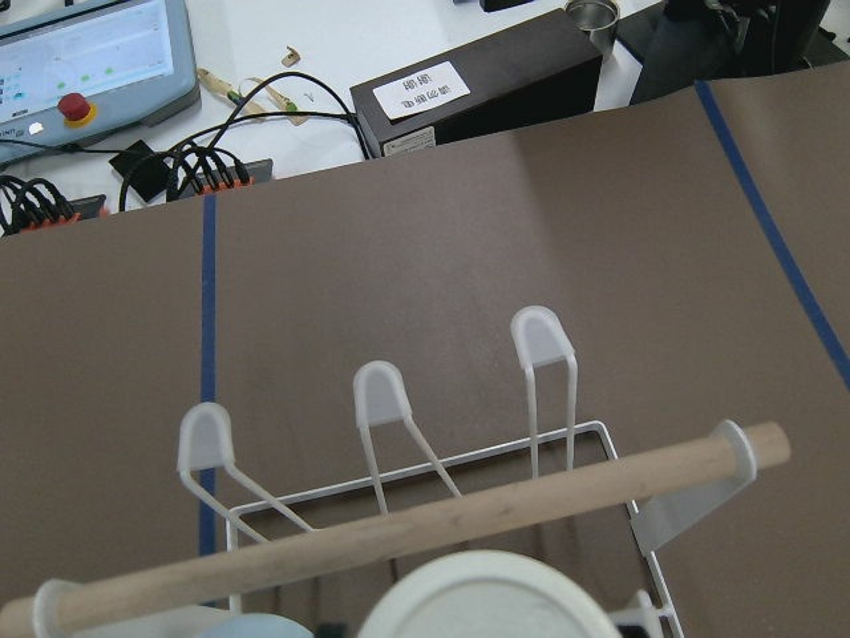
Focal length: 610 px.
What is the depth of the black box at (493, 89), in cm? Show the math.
Actual size ≈ 23.0 cm
Opposite edges: (367, 138), (598, 50)
Apparent size = sqrt((598 - 367)^2 + (138 - 50)^2) = 247 px
Depth = focal length * actual size / apparent size = 610 * 23.0 / 247 = 56.8 cm
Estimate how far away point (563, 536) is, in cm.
34.7
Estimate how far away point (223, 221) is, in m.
0.477
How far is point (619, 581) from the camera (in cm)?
33.3
